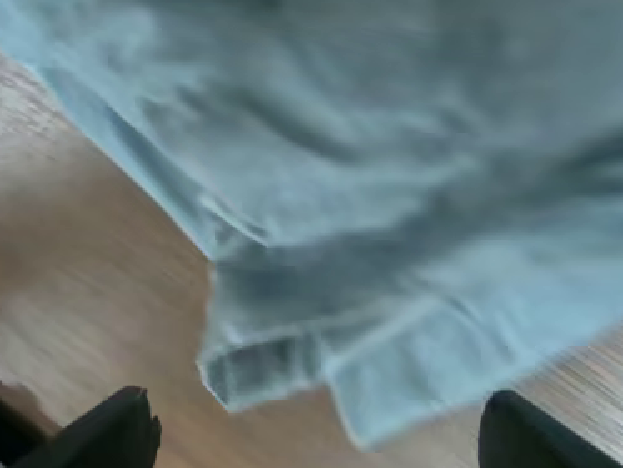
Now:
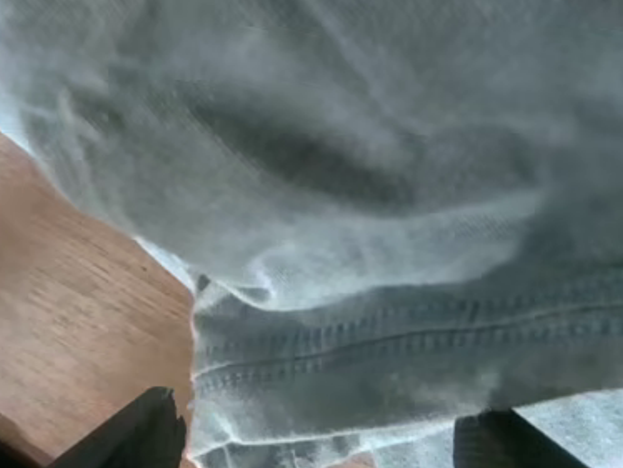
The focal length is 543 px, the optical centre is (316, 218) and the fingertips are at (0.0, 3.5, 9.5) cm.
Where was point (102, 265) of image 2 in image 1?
[138, 244]
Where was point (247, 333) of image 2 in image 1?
[252, 271]
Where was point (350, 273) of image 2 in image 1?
[323, 216]
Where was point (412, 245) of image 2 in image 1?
[362, 198]
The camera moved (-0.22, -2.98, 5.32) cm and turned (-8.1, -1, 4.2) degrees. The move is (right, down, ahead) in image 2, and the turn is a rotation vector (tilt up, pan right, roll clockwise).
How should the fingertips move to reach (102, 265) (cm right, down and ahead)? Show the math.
Same point in image 1: (138, 244)
Lens distortion: small
Corrected for the turn = (138, 244) rotated by (8.1, 1, -4.2) degrees = (148, 180)
Parallax in y = 180 - 265 = -85 px
Pixels from centre = 180 - 218 = -38 px
Depth = (focal length × move down - pixels from centre × move ahead) / parallax = (543 × (-2.98) - (-38) × 5.32) / (-85) = (-1618.14 - (-202.16)) / (-85) = -1415.98 / (-85) = 16.7 cm
Right of the camera = (x - centre x) × depth / focal length = (102 - 316) × 16.7 / 543 = -6.6 cm
Down from the camera = (y - centre y) × depth / focal length = (265 - 218) × 16.7 / 543 = 1.4 cm
Offset = (right, down, depth) - fingertips = (-6.6, 1.4, 16.7) - (0.0, 3.5, 9.5) = (-6.6, -2.1, 7.2) cm
Is that point where the fingertips would close? no
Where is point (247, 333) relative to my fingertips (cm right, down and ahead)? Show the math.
Same point in image 1: (252, 271)
Lens distortion: small
Corrected for the turn = (252, 271) rotated by (8.1, 1, -4.2) degrees = (263, 198)
Parallax in y = 198 - 333 = -135 px
Pixels from centre = 198 - 218 = -20 px
Depth = (focal length × move down - pixels from centre × move ahead) / parallax = (543 × (-2.98) - (-20) × 5.32) / (-135) = (-1618.14 - (-106.4)) / (-135) = -1511.74 / (-135) = 11.2 cm
Right of the camera = (x - centre x) × depth / focal length = (247 - 316) × 11.2 / 543 = -1.4 cm
Down from the camera = (y - centre y) × depth / focal length = (333 - 218) × 11.2 / 543 = 2.4 cm
Offset = (right, down, depth) - fingertips = (-1.4, 2.4, 11.2) - (0.0, 3.5, 9.5) = (-1.4, -1.1, 1.7) cm
Is that point where the fingertips would close? no
